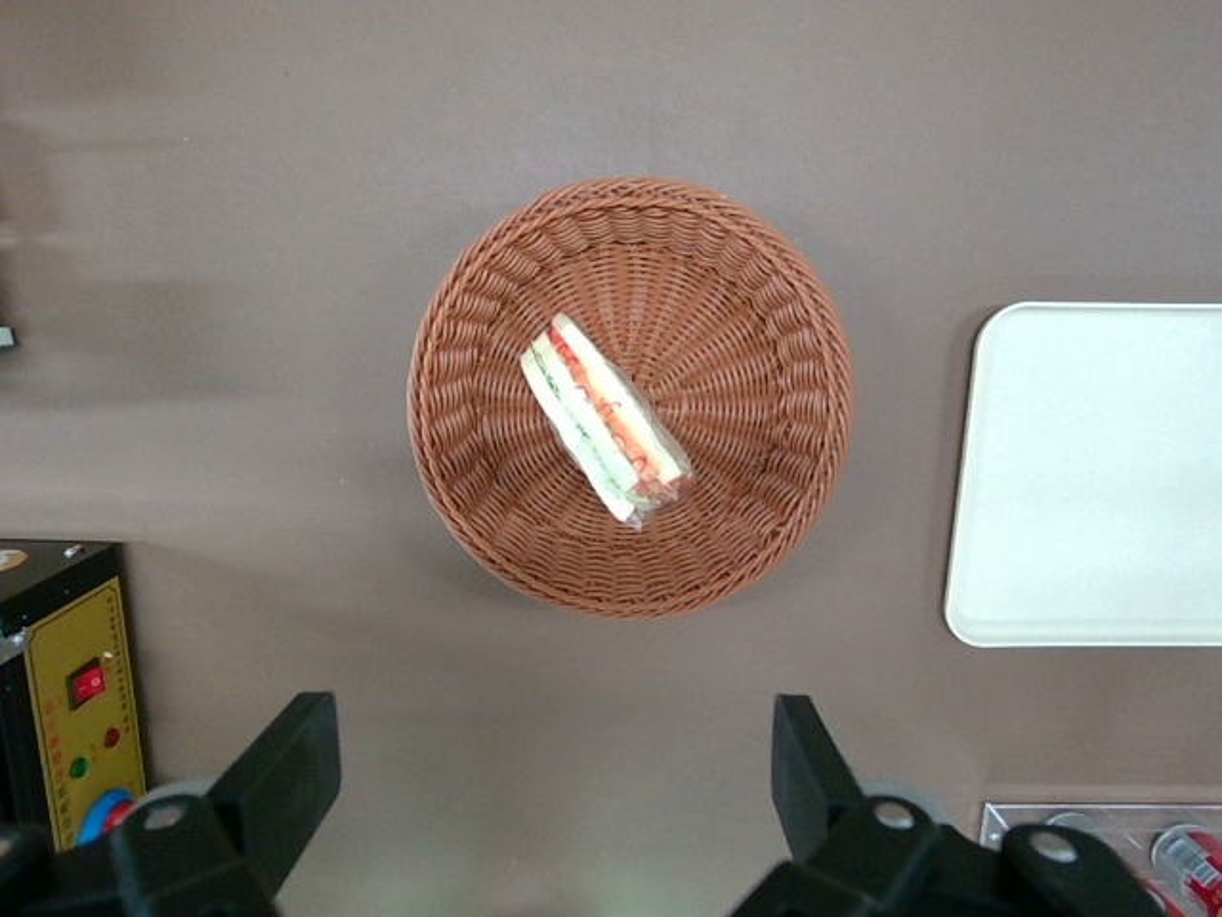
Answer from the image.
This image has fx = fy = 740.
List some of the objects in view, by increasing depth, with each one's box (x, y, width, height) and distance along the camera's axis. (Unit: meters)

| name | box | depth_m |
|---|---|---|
| wrapped sandwich | [519, 313, 174, 218] | 0.432 |
| black yellow control box | [0, 541, 145, 309] | 0.504 |
| brown wicker basket | [409, 180, 443, 439] | 0.518 |
| white tray | [945, 302, 277, 344] | 0.564 |

